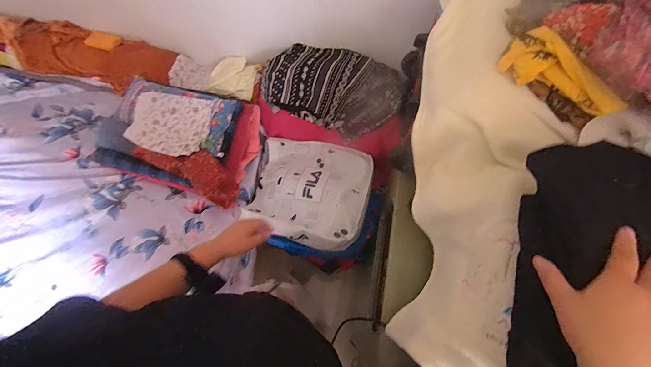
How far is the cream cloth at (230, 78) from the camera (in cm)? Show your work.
Edge pixels: (212, 71), (257, 82)
Real span ≈ 18.4 cm
Apparent span = √((257 - 212)² + (82 - 71)²) = 46 px
Focal length ≈ 280 px
Depth = focal length × real span / apparent span = 280 × 18.4 / 46 = 112.0 cm
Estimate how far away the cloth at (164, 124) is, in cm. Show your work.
Edge pixels: (133, 110), (209, 132)
Real span ≈ 26.5 cm
Apparent span = √((209 - 133)² + (132 - 110)²) = 79 px
Depth = focal length × real span / apparent span = 280 × 26.5 / 79 = 93.9 cm
